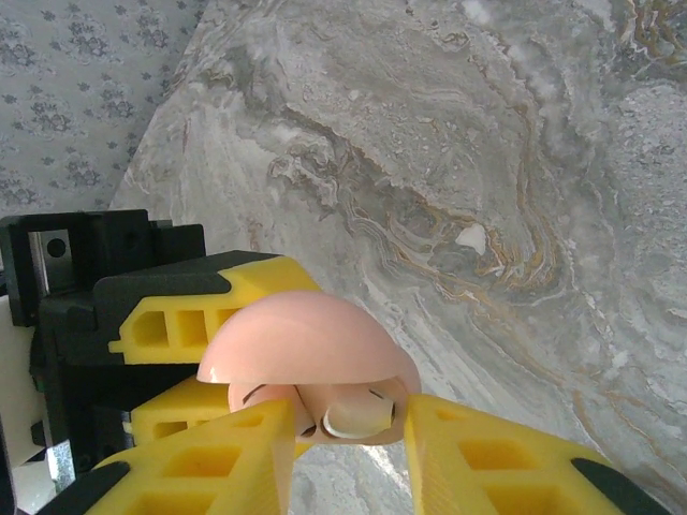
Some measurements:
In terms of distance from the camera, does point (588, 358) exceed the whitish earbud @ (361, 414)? Yes
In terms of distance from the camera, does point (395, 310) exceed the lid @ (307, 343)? Yes
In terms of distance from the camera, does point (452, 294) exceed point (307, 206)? No
